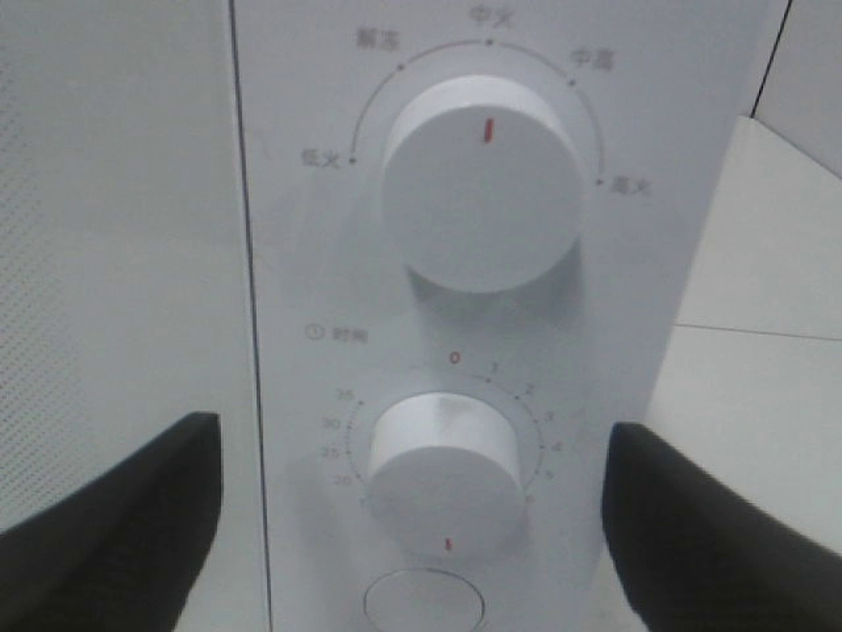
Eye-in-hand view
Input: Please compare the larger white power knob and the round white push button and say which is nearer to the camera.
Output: the larger white power knob
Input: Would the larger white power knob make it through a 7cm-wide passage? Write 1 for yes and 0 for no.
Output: 1
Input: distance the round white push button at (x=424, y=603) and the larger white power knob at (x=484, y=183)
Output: 13.6cm
